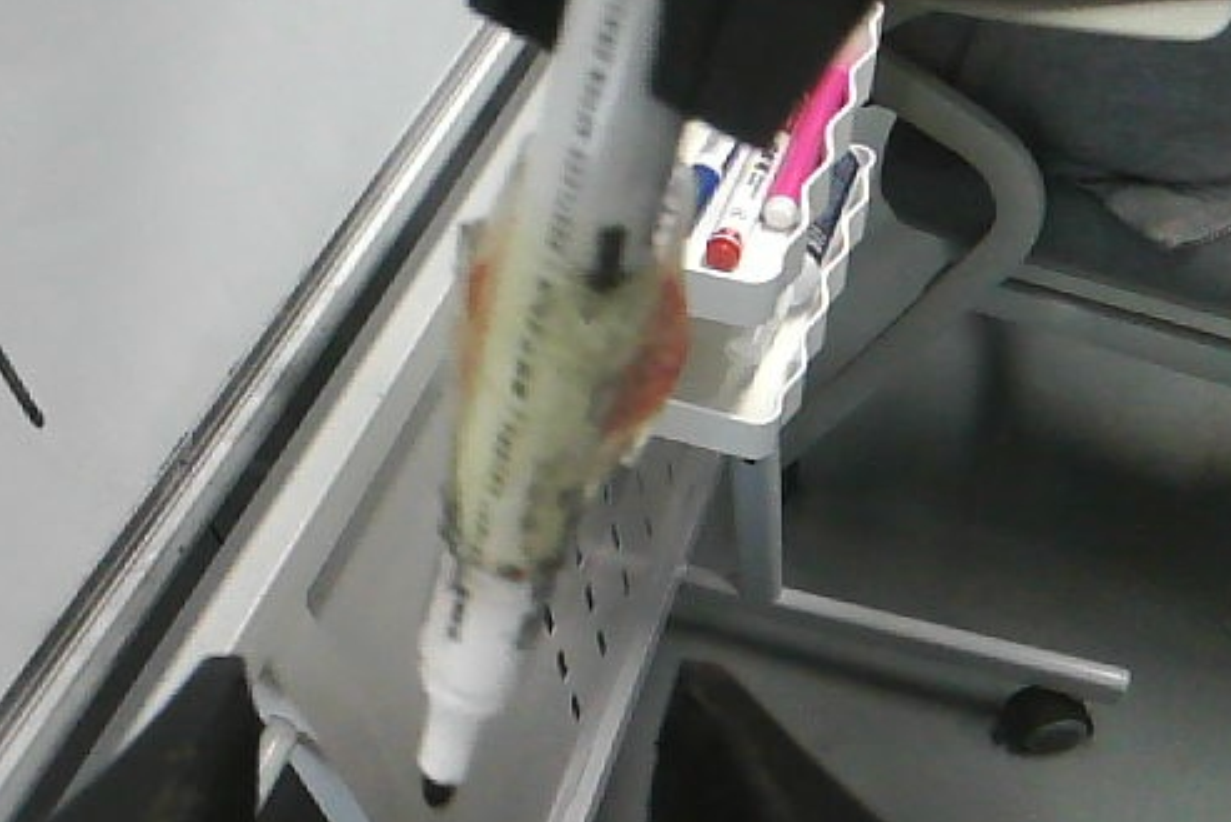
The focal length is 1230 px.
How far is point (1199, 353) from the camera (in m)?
0.832
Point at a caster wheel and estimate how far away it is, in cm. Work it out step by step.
Position in the image: (1042, 720)
Opposite edges: (1042, 688), (1042, 753)
Span in the image = 753 - 688 = 65 px
Real span ≈ 5.2 cm
Distance = focal length × real span / span in the image = 1230 × 5.2 / 65 = 98.4 cm
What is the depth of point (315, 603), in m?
0.329
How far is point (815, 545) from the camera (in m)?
1.202
